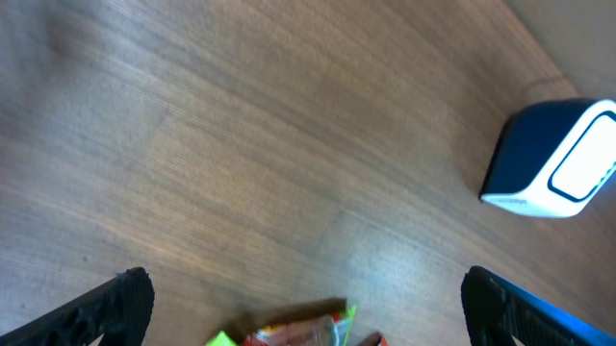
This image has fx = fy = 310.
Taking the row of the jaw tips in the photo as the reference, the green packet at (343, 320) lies below it.
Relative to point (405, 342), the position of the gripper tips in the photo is higher.
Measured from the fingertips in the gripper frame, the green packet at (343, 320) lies 0.031 m right, 0.170 m down and 0.123 m forward.
